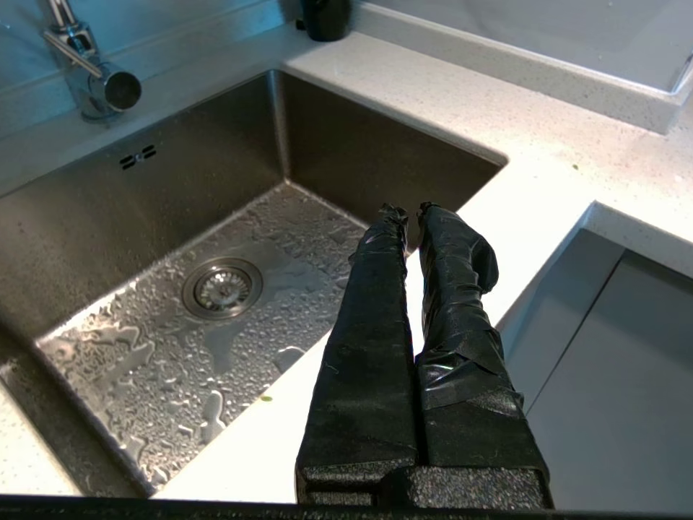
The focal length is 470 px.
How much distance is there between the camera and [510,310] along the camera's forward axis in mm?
392

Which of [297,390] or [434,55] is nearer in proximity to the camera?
[297,390]

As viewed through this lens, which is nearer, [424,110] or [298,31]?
[424,110]

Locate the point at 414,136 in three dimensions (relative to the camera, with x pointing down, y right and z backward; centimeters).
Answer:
(-15.7, 8.9, -60.7)

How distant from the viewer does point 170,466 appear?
0.507 m

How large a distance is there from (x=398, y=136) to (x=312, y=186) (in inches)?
8.36

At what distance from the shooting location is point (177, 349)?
23.83 inches

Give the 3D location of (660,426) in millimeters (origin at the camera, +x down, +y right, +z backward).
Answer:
(220, 416, -611)

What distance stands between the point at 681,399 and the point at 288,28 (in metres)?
0.769

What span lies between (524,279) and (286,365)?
0.308 metres

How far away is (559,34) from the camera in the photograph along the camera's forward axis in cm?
58.8

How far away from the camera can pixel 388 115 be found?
61.9 cm

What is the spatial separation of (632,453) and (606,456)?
0.158 feet

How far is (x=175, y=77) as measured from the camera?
2.190 feet

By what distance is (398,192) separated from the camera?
26.49 inches

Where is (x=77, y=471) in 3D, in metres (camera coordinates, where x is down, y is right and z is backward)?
(0.150, -0.189, -0.337)

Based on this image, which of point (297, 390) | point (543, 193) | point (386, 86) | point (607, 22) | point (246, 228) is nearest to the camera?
point (297, 390)

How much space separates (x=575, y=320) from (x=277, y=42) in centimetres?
59.3

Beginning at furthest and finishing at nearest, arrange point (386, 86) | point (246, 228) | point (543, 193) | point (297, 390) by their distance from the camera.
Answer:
point (246, 228) > point (386, 86) > point (543, 193) > point (297, 390)

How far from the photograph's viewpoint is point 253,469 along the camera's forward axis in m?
0.291

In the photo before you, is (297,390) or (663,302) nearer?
(297,390)

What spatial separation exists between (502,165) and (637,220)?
152mm

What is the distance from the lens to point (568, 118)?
1.924 ft
